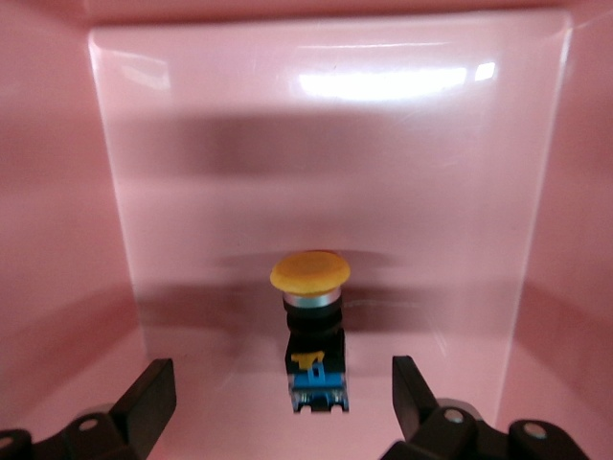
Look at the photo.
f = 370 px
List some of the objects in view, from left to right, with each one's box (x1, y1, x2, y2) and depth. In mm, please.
- pink plastic bin: [0, 0, 613, 460], 191 mm
- yellow push button switch: [270, 251, 351, 297], 184 mm

